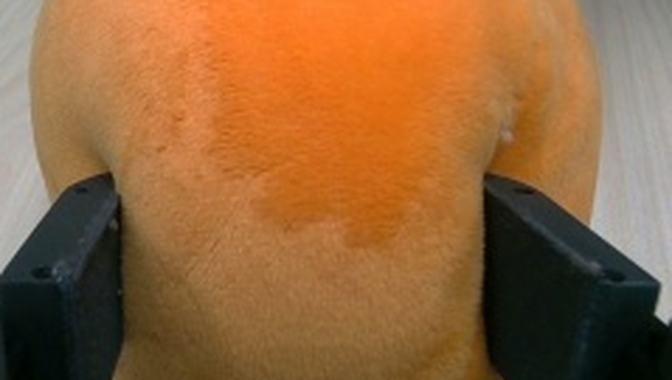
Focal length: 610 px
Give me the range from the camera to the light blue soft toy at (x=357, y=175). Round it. Not in frame
